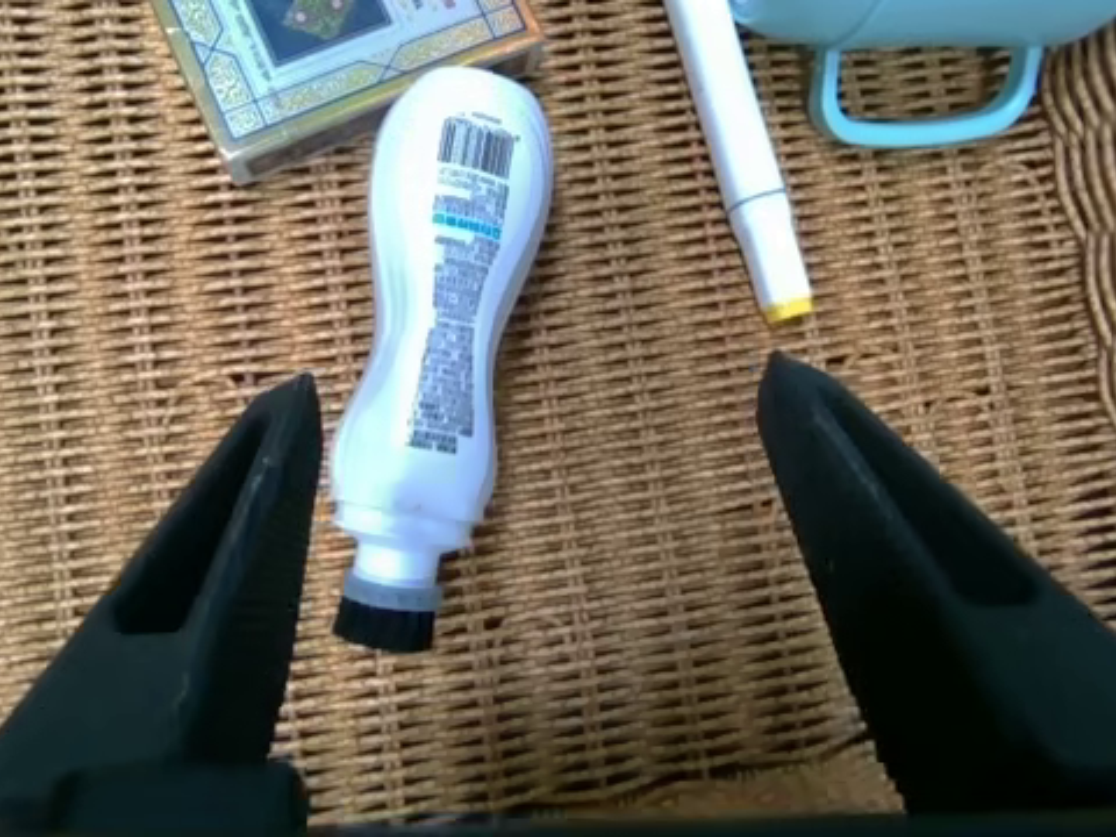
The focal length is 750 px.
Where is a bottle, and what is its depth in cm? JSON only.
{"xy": [435, 326], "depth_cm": 18.9}
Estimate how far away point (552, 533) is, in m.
0.223
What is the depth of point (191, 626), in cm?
7.4
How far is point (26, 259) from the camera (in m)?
0.214
